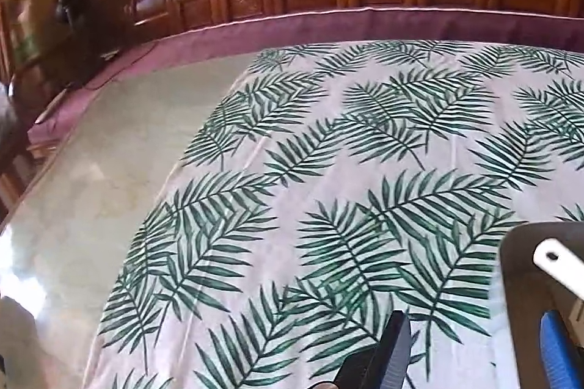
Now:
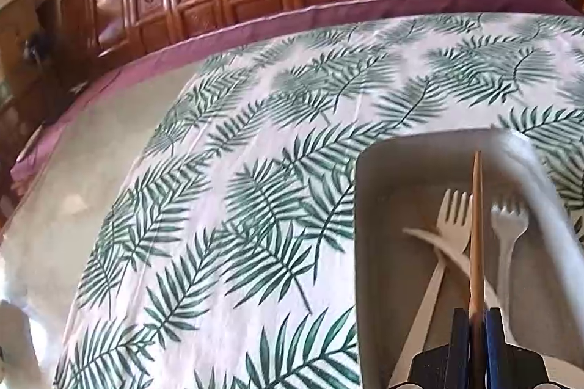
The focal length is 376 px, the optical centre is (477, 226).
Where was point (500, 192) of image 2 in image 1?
out of view
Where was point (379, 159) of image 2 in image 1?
[518, 245]
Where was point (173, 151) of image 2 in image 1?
[223, 165]
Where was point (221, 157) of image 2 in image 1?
[287, 186]
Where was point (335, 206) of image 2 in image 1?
[443, 281]
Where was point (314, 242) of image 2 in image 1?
[423, 325]
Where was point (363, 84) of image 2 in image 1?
[455, 122]
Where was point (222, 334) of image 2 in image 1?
out of view
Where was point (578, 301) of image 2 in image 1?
out of view
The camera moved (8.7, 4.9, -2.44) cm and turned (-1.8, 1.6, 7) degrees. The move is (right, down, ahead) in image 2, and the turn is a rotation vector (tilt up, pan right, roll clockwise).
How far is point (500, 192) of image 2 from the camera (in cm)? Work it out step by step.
Same point in image 1: out of view, so can't triangulate
Depth: about 28.7 cm
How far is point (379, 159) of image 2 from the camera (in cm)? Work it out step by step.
Same point in image 1: (518, 245)
Lens distortion: small
Without the rotation = (518, 245) rotated by (1.8, -1.6, -7) degrees = (509, 229)
Disparity in x = 509 - 379 = 130 px
Pixels from centre = 509 - 477 = 32 px
Depth = (focal length * move right - pixels from centre * move ahead) / disparity = (376 * 8.7 - 32 * (-2.44)) / 130 = (3271.2 - (-78.08)) / 130 = 3349.28 / 130 = 25.8 cm
